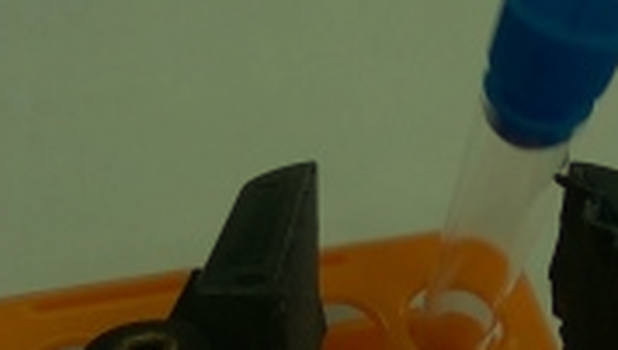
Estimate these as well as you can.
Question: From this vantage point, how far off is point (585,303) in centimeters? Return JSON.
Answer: {"result_cm": 9.1}

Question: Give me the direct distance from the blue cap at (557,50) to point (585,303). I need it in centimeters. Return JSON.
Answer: {"result_cm": 3.1}

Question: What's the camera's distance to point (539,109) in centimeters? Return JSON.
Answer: {"result_cm": 9.2}

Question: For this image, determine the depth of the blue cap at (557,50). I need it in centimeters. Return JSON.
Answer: {"result_cm": 8.5}

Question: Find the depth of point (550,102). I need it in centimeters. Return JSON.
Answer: {"result_cm": 9.0}

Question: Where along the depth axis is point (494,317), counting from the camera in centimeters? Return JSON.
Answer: {"result_cm": 13.2}

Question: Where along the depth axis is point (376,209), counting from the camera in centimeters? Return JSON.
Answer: {"result_cm": 21.3}

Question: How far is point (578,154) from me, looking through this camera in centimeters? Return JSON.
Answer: {"result_cm": 22.8}

